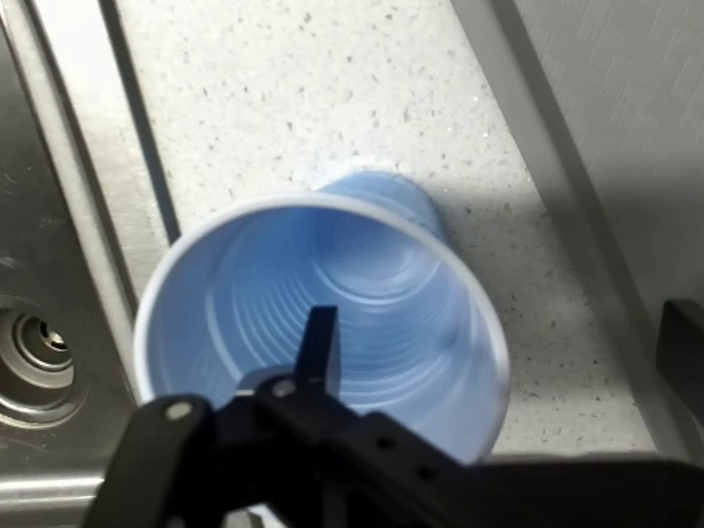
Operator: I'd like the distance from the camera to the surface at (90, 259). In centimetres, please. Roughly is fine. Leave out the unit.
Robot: 28
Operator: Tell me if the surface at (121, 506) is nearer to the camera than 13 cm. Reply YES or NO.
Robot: YES
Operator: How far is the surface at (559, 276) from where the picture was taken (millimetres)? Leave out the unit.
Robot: 249
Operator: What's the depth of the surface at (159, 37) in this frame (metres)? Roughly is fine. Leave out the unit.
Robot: 0.24
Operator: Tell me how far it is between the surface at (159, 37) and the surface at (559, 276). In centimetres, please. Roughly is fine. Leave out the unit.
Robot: 19
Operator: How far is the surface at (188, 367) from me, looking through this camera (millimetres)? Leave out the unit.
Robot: 168
